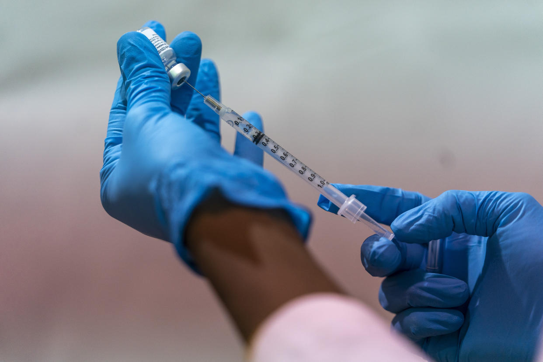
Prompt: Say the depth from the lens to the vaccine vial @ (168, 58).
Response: 8.6 inches

